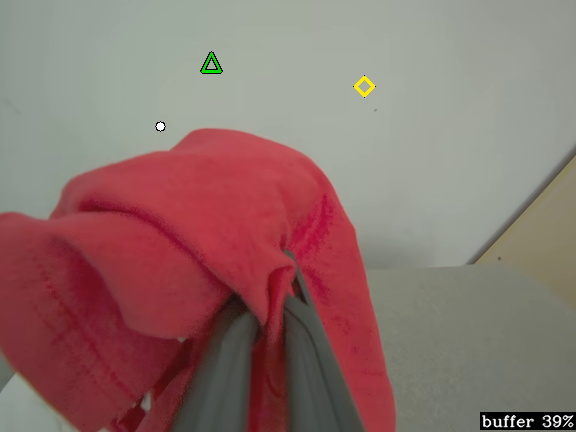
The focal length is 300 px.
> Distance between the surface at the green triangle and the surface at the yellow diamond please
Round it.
9 in
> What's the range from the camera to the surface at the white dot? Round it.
15 in
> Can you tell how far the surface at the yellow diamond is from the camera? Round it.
18 in
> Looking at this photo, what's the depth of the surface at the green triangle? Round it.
15 in
